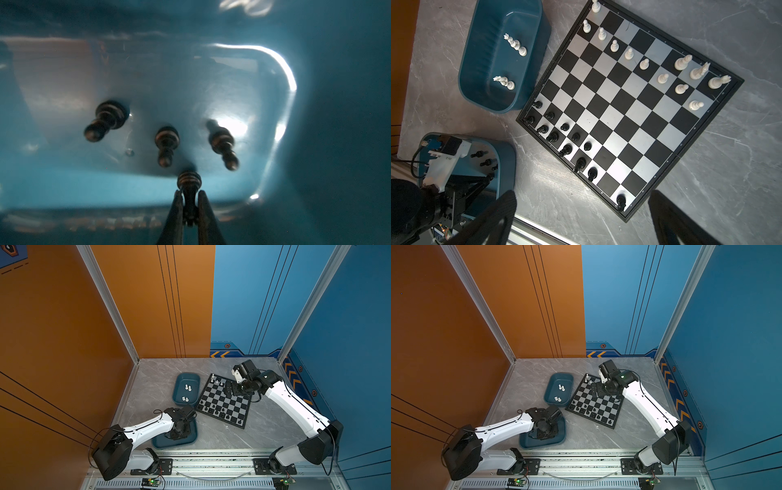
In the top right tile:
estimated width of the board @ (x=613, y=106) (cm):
31
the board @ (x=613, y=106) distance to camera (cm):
28
